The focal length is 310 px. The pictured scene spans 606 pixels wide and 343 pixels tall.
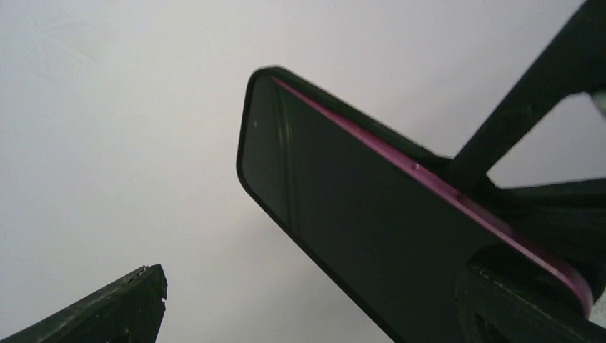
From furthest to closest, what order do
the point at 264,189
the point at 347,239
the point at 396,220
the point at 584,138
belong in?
the point at 584,138 > the point at 264,189 > the point at 347,239 > the point at 396,220

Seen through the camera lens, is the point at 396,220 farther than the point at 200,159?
No

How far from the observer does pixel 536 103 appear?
71mm

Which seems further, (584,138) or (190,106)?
(584,138)

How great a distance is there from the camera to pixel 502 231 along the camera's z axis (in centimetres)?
9.1

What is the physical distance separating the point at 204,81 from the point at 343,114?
30.6cm

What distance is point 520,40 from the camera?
46.2 cm

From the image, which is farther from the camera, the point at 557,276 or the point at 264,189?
the point at 264,189

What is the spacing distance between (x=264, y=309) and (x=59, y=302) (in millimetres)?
257

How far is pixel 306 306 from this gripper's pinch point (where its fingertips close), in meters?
0.389

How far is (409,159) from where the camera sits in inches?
4.21

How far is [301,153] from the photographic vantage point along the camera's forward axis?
0.453 ft

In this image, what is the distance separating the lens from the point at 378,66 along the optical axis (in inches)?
16.70

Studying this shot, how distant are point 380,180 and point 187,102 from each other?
326 mm

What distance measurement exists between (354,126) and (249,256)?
0.346 m

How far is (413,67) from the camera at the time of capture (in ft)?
1.427

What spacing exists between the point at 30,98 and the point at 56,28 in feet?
0.267

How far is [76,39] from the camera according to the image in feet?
1.104

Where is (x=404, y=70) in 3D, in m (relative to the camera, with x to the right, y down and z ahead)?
(0.141, -0.141, 0.433)

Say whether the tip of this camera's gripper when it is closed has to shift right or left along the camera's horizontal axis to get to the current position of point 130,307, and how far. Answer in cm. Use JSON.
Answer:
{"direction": "left", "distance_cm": 4.6}

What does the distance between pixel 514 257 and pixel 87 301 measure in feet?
0.365

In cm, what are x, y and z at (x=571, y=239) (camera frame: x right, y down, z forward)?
(7.2, 1.8, 8.2)

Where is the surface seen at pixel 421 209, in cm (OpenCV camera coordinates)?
(4.0, 1.3, 10.6)

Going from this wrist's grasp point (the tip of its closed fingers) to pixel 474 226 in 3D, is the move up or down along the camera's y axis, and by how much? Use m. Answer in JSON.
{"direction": "up", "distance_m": 0.017}

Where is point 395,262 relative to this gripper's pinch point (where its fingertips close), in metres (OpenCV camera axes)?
(0.035, 0.002, 0.028)

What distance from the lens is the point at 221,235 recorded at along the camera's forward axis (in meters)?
0.411

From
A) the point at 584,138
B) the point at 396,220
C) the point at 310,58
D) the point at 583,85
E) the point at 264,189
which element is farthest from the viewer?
the point at 584,138
